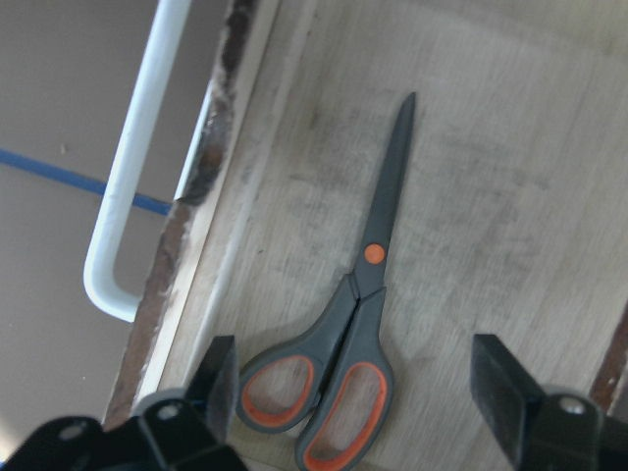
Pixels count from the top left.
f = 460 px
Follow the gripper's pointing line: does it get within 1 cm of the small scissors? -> no
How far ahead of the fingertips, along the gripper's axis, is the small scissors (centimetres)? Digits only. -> 6.7
